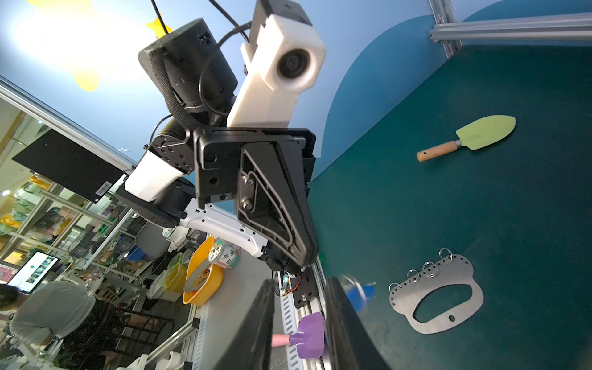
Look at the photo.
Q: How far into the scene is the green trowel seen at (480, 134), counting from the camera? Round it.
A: Roughly 0.46 m
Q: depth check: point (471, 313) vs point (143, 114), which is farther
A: Point (143, 114)
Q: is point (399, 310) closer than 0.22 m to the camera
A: No
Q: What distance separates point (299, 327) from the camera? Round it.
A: Roughly 0.47 m
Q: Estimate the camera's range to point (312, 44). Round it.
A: Roughly 0.12 m
